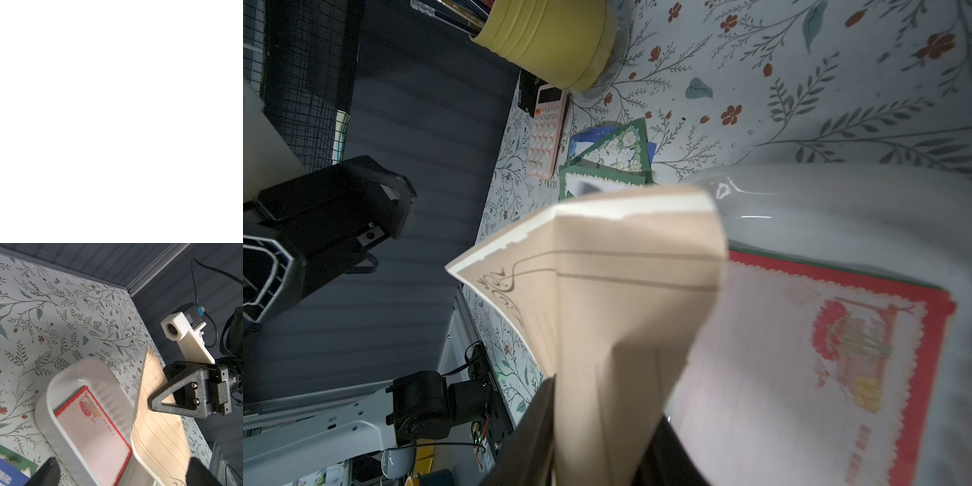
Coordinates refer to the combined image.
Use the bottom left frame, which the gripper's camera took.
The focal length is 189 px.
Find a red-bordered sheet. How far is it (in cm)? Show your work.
Location: (94, 438)
Endpoints: (69, 400), (121, 474)
Span in the image = √((121 - 69)² + (474 - 400)²) = 90 px
Actual span ≈ 16.8 cm
Distance = focal length × actual span / span in the image = 189 × 16.8 / 90 = 35.3 cm
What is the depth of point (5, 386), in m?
0.29
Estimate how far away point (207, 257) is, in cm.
71.3
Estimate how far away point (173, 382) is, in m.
0.25
